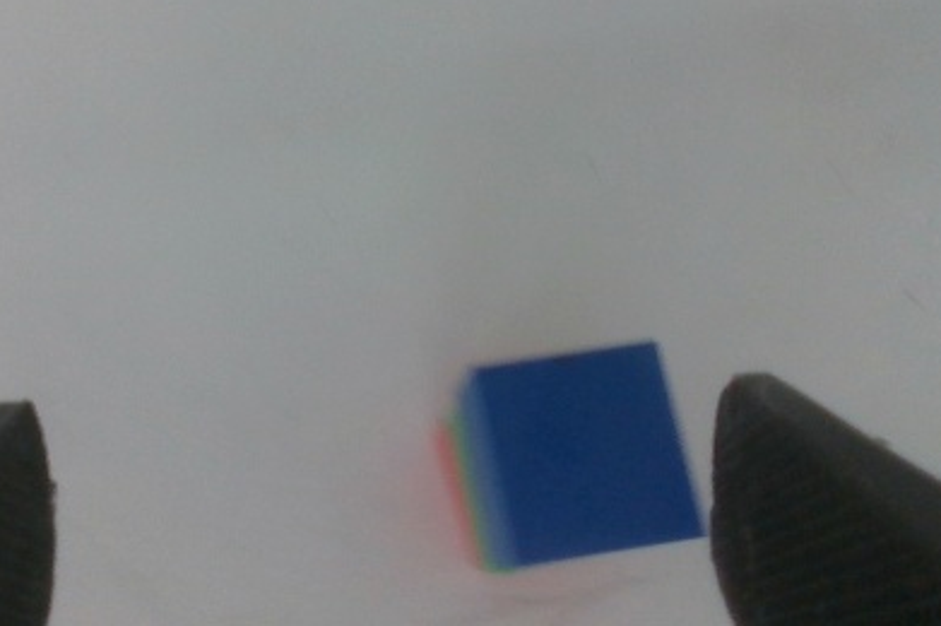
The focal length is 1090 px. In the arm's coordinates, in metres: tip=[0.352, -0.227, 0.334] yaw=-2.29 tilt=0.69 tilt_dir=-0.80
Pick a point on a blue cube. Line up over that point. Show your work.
Blue cube: at (566, 458)
Going straight down, the gripper lands at: (335, 532)
Offset right in the picture ≈ 0.053 m
Offset up in the picture ≈ 0.012 m
Picture right, in the arm's axes = (cos(yaw), sin(yaw)) = (cos(-2.29), sin(-2.29)) = (-0.659, -0.752)
Picture up, in the arm's axes = (-sin(yaw), cos(yaw)) = (0.752, -0.659)
Move = offset right × picture right + offset up × picture up = 0.053 × (-0.659, -0.752) + 0.012 × (0.752, -0.659) = (-0.026, -0.048) m
New position = tip + move = (0.352, -0.227) + (-0.026, -0.048) = (0.326, -0.275) m
Distance to move = √((-0.026)² + (-0.048)²) = 0.055 m
Already lined up (within 0.02 m)? 0.055 ≥ 0.02, so no
